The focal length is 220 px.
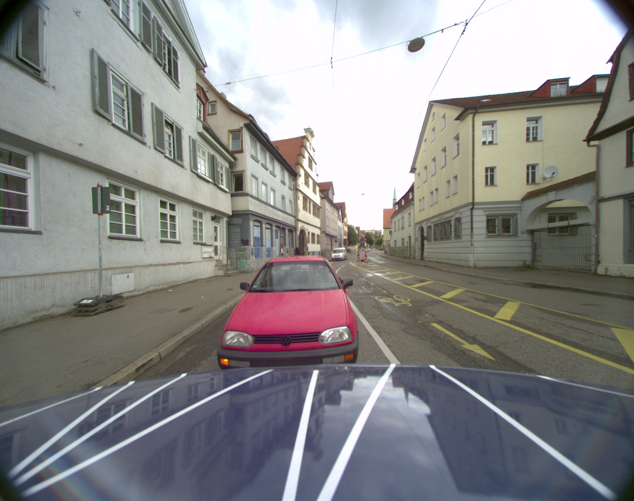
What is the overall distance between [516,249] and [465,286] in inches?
372

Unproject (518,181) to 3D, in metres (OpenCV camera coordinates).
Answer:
(13.45, -4.78, 14.93)

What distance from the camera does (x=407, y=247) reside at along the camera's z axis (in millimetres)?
31256

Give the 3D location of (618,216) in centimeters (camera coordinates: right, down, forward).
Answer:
(1322, -159, 979)

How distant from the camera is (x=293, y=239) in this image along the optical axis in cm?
2346

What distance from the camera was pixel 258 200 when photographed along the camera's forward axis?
1542 centimetres

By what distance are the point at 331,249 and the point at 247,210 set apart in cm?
2906

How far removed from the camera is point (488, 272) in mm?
13727

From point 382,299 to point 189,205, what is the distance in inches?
350

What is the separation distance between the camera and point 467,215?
1594 cm

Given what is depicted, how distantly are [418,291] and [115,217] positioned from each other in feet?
32.9

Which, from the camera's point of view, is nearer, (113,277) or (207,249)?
(113,277)

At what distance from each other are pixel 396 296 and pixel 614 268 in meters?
10.8

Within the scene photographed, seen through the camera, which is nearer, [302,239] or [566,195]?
[566,195]

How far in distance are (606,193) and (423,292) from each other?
10.6 m

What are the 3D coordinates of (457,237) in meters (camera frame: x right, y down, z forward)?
(10.97, -1.26, 17.61)

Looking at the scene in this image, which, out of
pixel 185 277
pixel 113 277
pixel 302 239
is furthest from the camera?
pixel 302 239

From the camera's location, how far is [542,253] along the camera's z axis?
15.0m

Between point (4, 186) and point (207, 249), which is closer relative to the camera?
point (4, 186)

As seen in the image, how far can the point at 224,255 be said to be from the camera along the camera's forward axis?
13.2m

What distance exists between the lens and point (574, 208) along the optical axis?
14750mm

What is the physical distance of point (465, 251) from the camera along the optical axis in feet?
53.2

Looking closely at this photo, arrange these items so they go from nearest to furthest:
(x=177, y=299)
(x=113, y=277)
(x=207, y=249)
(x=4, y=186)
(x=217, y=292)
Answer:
(x=4, y=186)
(x=113, y=277)
(x=177, y=299)
(x=217, y=292)
(x=207, y=249)
